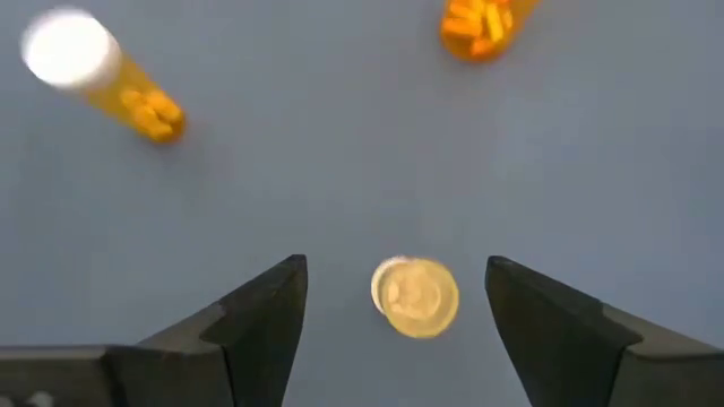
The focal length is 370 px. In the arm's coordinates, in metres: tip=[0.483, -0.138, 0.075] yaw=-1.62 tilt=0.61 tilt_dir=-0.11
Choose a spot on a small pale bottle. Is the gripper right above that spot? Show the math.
Small pale bottle: pixel (415, 295)
Going straight down, the gripper lands at: (398, 271)
Gap right in the picture ≈ 0.004 m
Gap up in the picture ≈ -0.008 m
Picture right, in the arm's axes = (cos(yaw), sin(yaw)) = (cos(-1.62), sin(-1.62)) = (-0.049, -0.999)
Picture up, in the arm's axes = (-sin(yaw), cos(yaw)) = (0.999, -0.049)
Move = gap right × picture right + gap up × picture up = 0.004 × (-0.049, -0.999) + (-0.008) × (0.999, -0.049) = (-0.008, -0.004) m
New position = tip + move = (0.483, -0.138) + (-0.008, -0.004) = (0.475, -0.142) m
Length of the move = √((-0.008)² + (-0.004)²) = 0.009 m
Lined up (within 0.02 m)? 0.009 < 0.02, so yes
